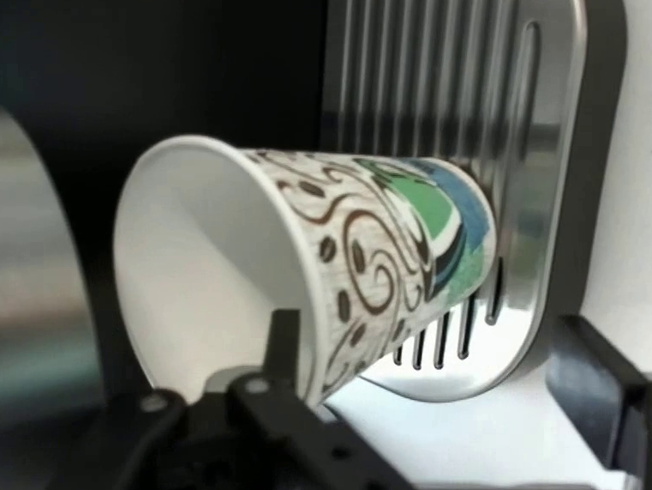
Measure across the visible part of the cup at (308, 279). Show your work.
Physical size ≈ 12.2 cm
Opposite edges: (115, 261), (468, 295)
Size in the image = √((468 − 115)² + (295 − 261)²) = 355 px
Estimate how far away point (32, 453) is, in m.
0.11
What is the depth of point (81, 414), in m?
0.12
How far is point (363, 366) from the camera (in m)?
0.18
